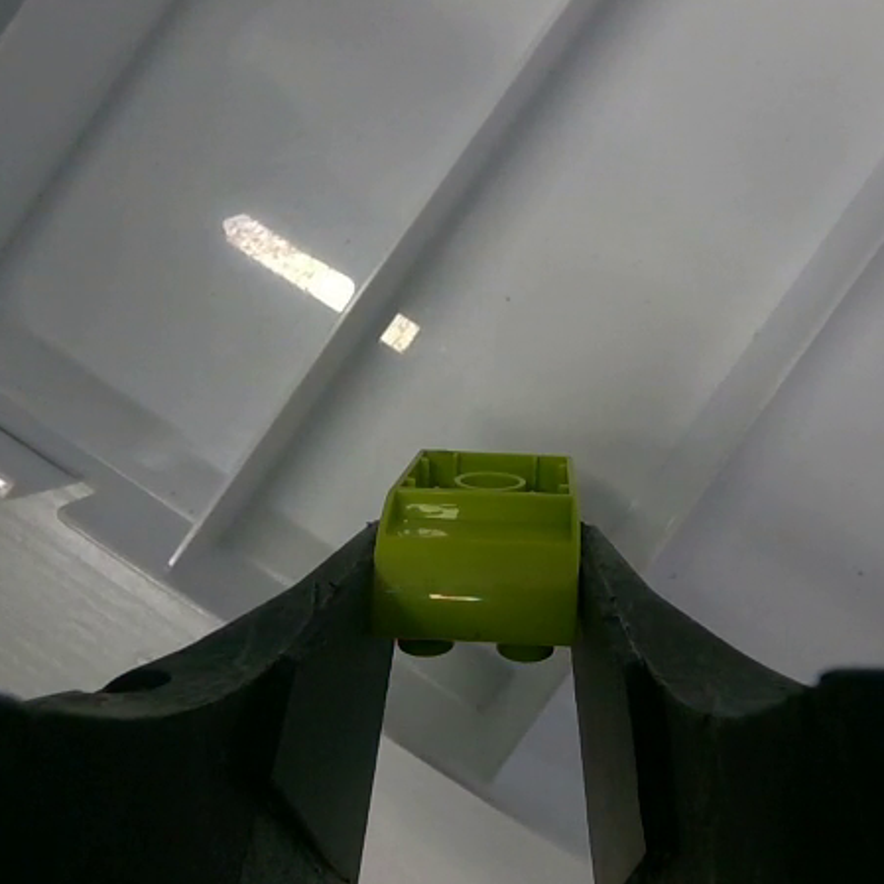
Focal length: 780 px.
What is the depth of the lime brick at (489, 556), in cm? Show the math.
Actual span ≈ 3.3 cm
Edges: (375, 551), (579, 560)
Span in the image = sqrt((579 - 375)^2 + (560 - 551)^2) = 204 px
Depth = focal length * actual span / span in the image = 780 * 3.3 / 204 = 12.6 cm
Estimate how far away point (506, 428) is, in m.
0.19
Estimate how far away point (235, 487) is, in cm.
18.1
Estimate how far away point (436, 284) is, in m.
0.18
